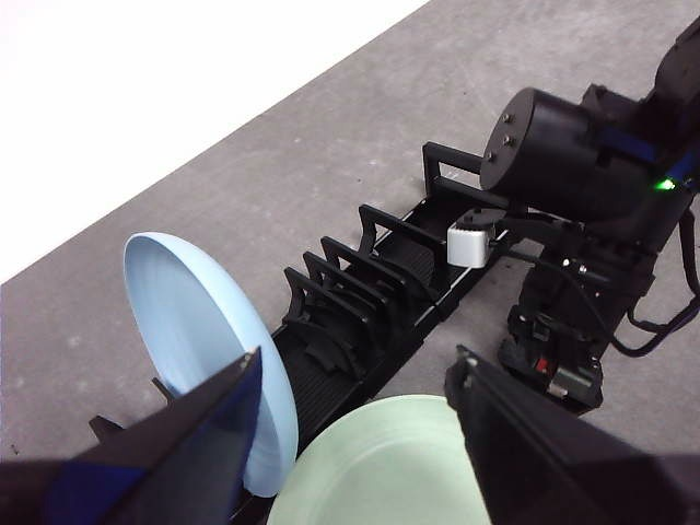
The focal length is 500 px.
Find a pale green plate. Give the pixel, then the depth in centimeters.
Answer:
(383, 459), 38.4 centimeters

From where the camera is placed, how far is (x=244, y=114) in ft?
2.682

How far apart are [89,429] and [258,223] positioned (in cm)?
28.7

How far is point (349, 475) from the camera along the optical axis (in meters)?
0.382

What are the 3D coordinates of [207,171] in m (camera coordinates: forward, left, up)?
(0.741, 0.225, 0.137)

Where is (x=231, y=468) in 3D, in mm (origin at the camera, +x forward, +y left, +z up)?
(106, 27, -44)

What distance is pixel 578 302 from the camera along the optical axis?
11.93 inches

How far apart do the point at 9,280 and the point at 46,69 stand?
0.282 meters

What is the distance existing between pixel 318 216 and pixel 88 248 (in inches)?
12.94

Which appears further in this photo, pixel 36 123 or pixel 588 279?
pixel 36 123

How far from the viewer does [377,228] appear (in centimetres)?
49.0

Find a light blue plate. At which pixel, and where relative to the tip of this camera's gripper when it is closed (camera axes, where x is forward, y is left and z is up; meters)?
(202, 328), offset (0.252, 0.120, -0.024)

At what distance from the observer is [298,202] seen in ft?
2.075

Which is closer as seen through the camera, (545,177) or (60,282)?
(545,177)

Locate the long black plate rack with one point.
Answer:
(372,273)

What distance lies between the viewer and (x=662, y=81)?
0.857 ft

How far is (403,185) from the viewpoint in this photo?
0.606 metres

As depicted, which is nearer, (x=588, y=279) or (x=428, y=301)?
(x=588, y=279)

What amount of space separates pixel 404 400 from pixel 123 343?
0.323 metres

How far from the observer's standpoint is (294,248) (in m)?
0.574
